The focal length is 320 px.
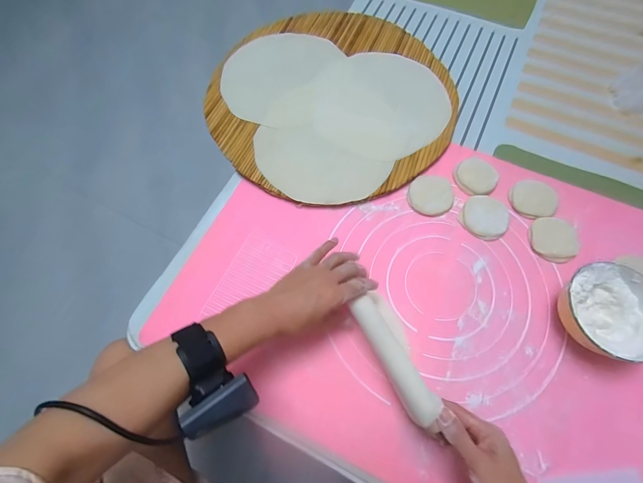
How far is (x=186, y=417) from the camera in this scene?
290 mm

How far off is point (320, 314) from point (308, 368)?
0.364 ft

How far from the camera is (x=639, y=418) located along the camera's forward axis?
0.401 metres

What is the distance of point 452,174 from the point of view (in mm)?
544

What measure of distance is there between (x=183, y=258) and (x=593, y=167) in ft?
2.335

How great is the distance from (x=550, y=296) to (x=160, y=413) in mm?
501

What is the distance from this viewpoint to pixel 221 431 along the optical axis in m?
0.791

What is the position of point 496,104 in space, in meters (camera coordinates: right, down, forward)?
(0.326, -0.254, 0.600)

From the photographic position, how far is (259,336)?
0.332m

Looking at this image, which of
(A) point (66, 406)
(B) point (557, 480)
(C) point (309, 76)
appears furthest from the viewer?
(C) point (309, 76)

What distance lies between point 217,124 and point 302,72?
0.614ft

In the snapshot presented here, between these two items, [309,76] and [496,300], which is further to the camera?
[309,76]

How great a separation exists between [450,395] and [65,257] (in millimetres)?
1276

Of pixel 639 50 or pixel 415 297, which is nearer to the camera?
pixel 415 297

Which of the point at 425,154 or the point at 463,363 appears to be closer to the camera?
the point at 463,363

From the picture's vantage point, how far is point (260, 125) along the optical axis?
0.574 metres

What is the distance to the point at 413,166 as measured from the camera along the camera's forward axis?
1.748 ft

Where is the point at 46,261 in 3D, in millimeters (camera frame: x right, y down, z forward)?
(-956, 70, 1121)

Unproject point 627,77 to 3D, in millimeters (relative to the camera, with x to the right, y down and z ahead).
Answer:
(561, -300, 591)

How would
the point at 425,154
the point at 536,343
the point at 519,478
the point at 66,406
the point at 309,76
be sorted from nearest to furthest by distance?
the point at 66,406 < the point at 519,478 < the point at 536,343 < the point at 425,154 < the point at 309,76

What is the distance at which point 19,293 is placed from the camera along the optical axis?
3.968 ft

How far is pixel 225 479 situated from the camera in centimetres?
76.1

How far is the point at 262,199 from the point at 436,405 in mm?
372
